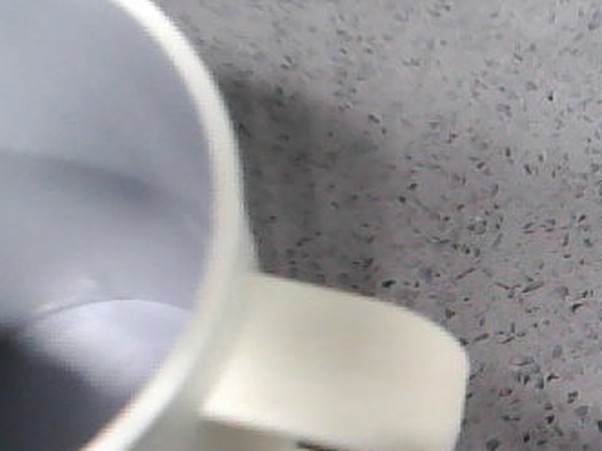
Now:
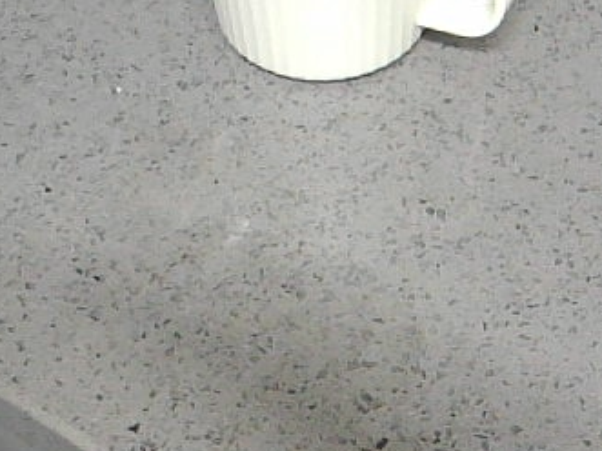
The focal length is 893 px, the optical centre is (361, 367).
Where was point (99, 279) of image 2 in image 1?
out of view
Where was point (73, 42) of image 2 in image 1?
out of view
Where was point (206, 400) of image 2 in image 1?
out of view
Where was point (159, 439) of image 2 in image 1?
out of view
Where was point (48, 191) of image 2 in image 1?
out of view
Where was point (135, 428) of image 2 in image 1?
out of view
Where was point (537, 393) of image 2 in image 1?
out of view
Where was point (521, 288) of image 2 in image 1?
out of view
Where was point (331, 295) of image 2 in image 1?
out of view
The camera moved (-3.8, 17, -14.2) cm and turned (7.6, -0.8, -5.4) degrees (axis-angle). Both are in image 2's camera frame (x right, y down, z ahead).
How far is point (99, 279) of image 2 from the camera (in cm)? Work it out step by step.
Same point in image 1: out of view, so can't triangulate
Depth ≈ 26.5 cm
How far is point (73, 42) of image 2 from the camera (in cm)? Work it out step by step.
Same point in image 1: out of view, so can't triangulate
Depth ≈ 31.5 cm
